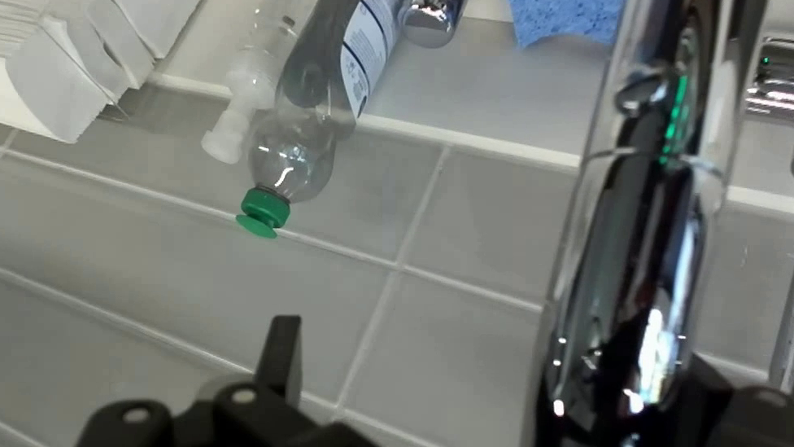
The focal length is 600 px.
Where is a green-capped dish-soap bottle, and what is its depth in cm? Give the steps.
Location: (348, 36)
Edges: (281, 79), (357, 117)
Apparent size = sqrt((357 - 281)^2 + (117 - 79)^2) = 85 px
Actual size: about 5.5 cm
Depth = focal length * actual size / apparent size = 600 * 5.5 / 85 = 38.8 cm
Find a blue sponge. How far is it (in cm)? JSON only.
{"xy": [561, 5], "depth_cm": 38.9}
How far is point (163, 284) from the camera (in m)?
0.454
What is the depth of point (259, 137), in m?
0.372
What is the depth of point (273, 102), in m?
0.398
